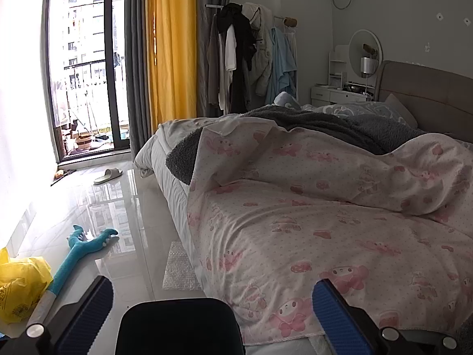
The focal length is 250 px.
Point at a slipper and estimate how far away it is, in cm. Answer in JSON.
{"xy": [107, 175], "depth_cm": 182.1}
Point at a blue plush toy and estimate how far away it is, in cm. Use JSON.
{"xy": [87, 249], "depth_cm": 102.3}
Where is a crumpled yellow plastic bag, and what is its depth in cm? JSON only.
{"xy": [14, 285], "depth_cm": 64.3}
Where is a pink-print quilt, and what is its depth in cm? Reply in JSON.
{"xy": [335, 225], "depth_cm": 40.6}
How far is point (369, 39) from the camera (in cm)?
175.3
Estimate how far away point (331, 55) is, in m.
2.239
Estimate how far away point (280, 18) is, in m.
1.835
